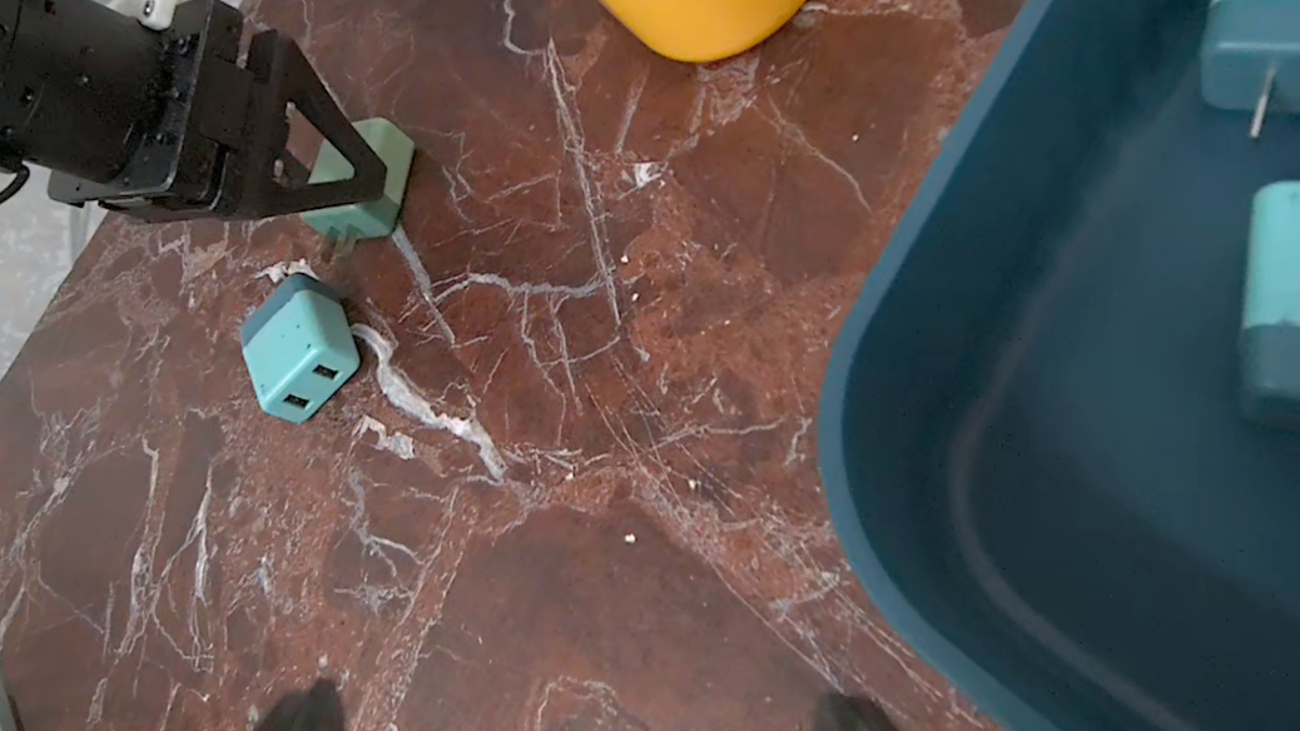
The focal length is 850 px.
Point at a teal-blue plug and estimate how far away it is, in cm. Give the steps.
Pixel: (299, 339)
Endpoints: (257, 310), (336, 390)
Apparent size = sqrt((336 - 257)^2 + (390 - 310)^2) = 112 px
Actual size ≈ 4.9 cm
Depth = focal length * actual size / apparent size = 850 * 4.9 / 112 = 37.2 cm
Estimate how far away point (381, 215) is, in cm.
37.3
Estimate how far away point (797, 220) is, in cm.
27.7
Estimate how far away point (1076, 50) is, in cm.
20.2
